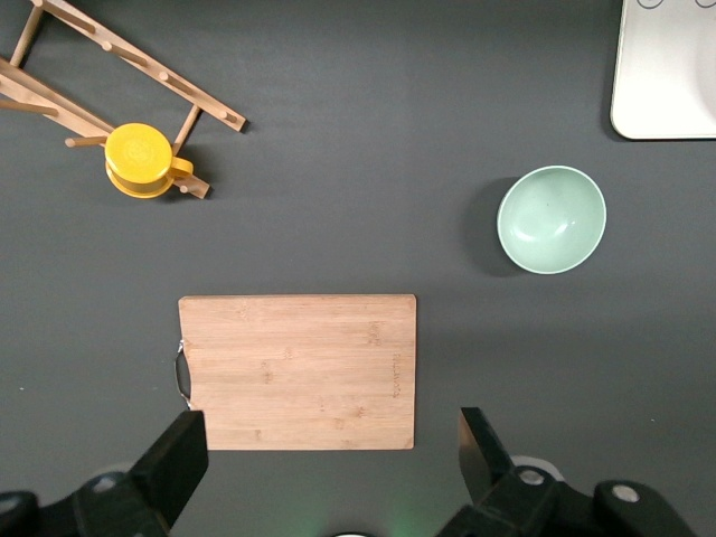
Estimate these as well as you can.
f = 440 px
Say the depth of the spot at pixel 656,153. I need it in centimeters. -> The camera is 56.8 cm from the spot at pixel 656,153.
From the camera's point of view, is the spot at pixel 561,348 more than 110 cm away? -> No
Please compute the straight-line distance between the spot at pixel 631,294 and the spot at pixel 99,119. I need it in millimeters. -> I'd say 756 mm.
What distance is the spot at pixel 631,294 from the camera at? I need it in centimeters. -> Looks like 61.0 cm.
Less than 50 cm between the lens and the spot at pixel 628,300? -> No
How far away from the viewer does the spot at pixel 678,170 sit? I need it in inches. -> 22.6 in.
